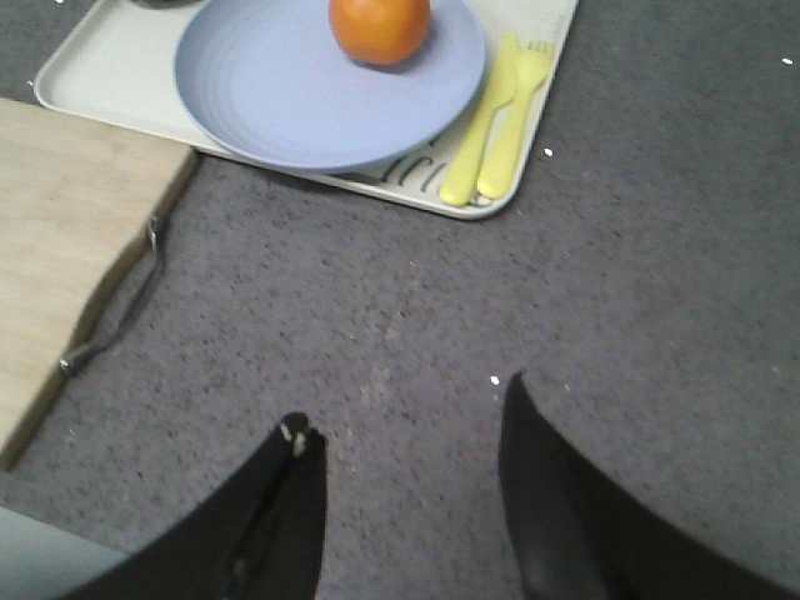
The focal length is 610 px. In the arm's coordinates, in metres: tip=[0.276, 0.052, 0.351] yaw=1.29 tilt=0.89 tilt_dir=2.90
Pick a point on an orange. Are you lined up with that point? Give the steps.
Orange: pixel (379, 31)
Going straight down, the gripper lands at: (434, 577)
Error right in the image ≈ -0.022 m
Error up in the image ≈ 0.334 m
Image right, in the arm's axes = (cos(yaw), sin(yaw)) = (cos(1.29), sin(1.29)) = (0.277, 0.961)
Image up, in the arm's axes = (-sin(yaw), cos(yaw)) = (-0.961, 0.277)
Move = error right * image right + error up * image up = -0.022 * (0.277, 0.961) + 0.334 * (-0.961, 0.277) = (-0.327, 0.071) m
Goal = tip + move = (0.276, 0.052) + (-0.327, 0.071) = (-0.051, 0.123) m
Distance to move = sqrt((-0.327)^2 + 0.071^2) = 0.335 m
Lined up (within 0.02 m)? 0.335 >= 0.02, so no
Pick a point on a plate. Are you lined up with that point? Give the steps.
Plate: pixel (268, 81)
Going straight down, the gripper lands at: (434, 577)
Error right in the image ≈ -0.112 m
Error up in the image ≈ 0.345 m
Image right, in the arm's axes = (cos(yaw), sin(yaw)) = (cos(1.29), sin(1.29)) = (0.277, 0.961)
Image up, in the arm's axes = (-sin(yaw), cos(yaw)) = (-0.961, 0.277)
Move = error right * image right + error up * image up = -0.112 * (0.277, 0.961) + 0.345 * (-0.961, 0.277) = (-0.363, -0.012) m
Goal = tip + move = (0.276, 0.052) + (-0.363, -0.012) = (-0.087, 0.040) m
Distance to move = sqrt((-0.363)^2 + (-0.012)^2) = 0.363 m
Lined up (within 0.02 m)? 0.363 >= 0.02, so no
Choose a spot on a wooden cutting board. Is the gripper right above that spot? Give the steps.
Wooden cutting board: pixel (84, 184)
Going straight down, the gripper lands at: (434, 577)
Error right in the image ≈ -0.226 m
Error up in the image ≈ 0.244 m
Image right, in the arm's axes = (cos(yaw), sin(yaw)) = (cos(1.29), sin(1.29)) = (0.277, 0.961)
Image up, in the arm's axes = (-sin(yaw), cos(yaw)) = (-0.961, 0.277)
Move = error right * image right + error up * image up = -0.226 * (0.277, 0.961) + 0.244 * (-0.961, 0.277) = (-0.297, -0.150) m
Goal = tip + move = (0.276, 0.052) + (-0.297, -0.150) = (-0.021, -0.098) m
Distance to move = sqrt((-0.297)^2 + (-0.150)^2) = 0.333 m
Lined up (within 0.02 m)? 0.333 >= 0.02, so no
